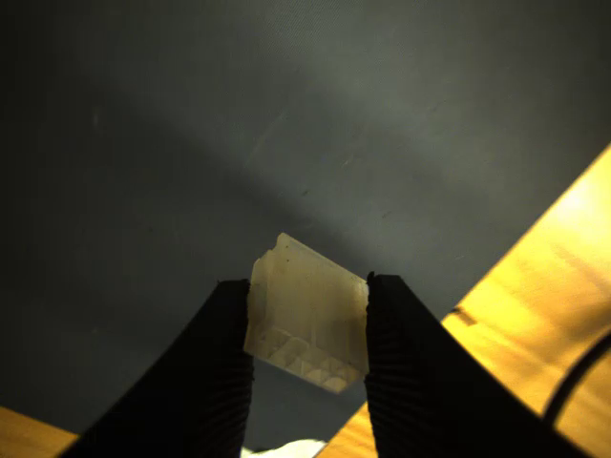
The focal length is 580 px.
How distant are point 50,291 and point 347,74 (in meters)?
0.15

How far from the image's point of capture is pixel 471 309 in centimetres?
25.4

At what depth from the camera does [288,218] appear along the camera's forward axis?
0.748 ft

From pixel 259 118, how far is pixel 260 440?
15.5 centimetres

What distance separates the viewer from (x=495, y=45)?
0.20 m

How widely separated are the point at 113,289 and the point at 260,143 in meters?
0.09

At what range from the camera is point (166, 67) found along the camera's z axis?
19.8 centimetres

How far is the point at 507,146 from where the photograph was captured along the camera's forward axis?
0.22 m

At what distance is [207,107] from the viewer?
20.5 centimetres

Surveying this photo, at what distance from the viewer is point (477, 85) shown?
207 millimetres

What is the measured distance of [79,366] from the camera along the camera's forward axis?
255 mm

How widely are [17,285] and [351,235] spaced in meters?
0.14

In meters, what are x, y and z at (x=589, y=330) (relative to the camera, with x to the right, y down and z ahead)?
(0.128, 0.046, 0.265)

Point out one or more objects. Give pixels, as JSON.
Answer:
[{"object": "white terminal", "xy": [307, 321]}]

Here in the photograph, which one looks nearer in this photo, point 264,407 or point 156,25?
point 156,25

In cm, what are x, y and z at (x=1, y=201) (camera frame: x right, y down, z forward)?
(-11.4, -1.0, 21.8)
